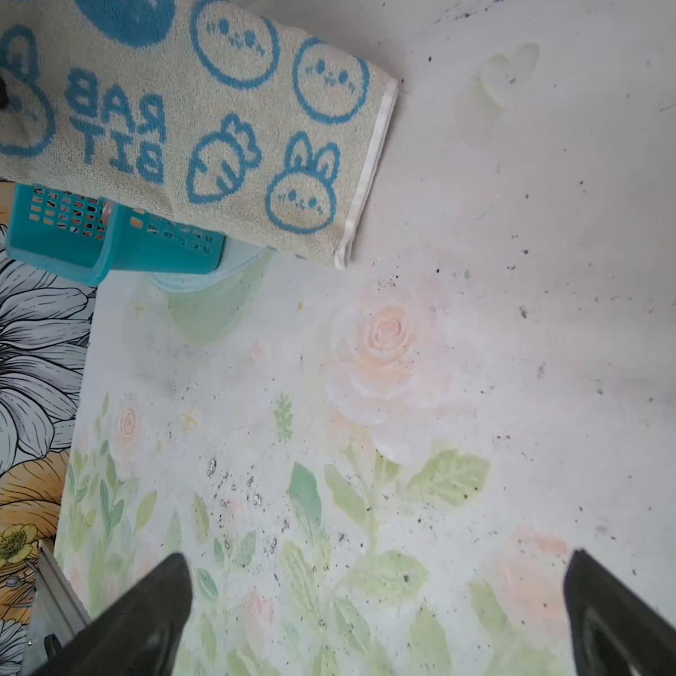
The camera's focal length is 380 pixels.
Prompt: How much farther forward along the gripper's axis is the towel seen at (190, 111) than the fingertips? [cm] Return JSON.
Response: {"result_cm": 21.0}

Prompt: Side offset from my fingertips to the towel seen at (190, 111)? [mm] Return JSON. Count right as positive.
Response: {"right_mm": -111}

